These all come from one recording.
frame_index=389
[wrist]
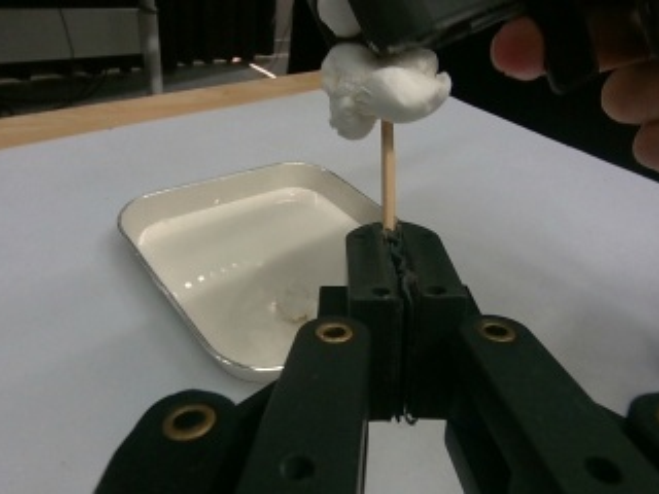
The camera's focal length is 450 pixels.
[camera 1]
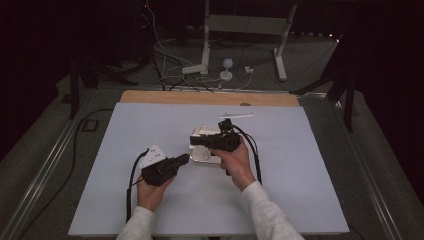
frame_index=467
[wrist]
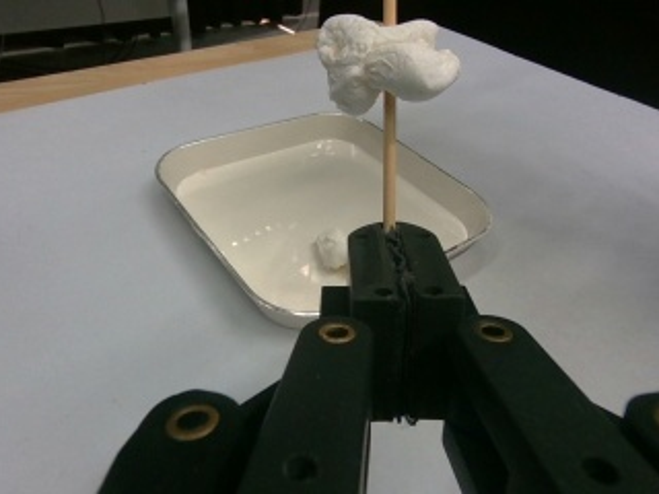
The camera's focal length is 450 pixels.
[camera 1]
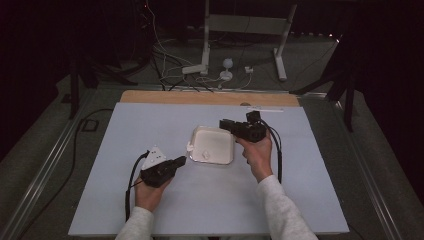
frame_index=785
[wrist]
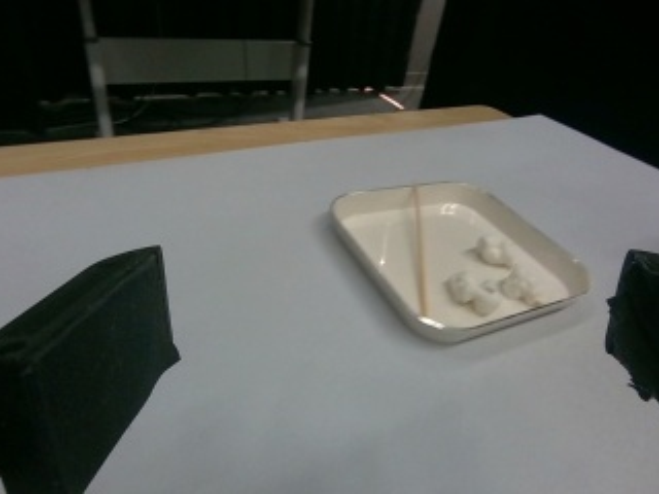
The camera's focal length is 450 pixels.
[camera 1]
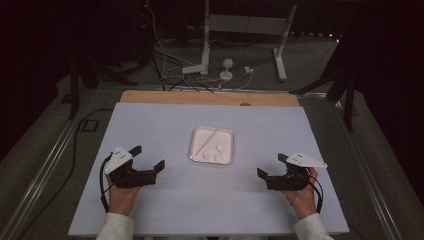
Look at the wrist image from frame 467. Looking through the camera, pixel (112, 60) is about 71 inches away.
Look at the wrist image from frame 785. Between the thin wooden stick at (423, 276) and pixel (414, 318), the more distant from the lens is the thin wooden stick at (423, 276).
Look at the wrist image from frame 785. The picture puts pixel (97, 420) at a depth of 3 inches.
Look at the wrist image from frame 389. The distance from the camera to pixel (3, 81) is 68 inches.
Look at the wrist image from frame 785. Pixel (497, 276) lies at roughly 12 inches from the camera.
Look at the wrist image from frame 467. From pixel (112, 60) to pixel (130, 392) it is 78 inches.
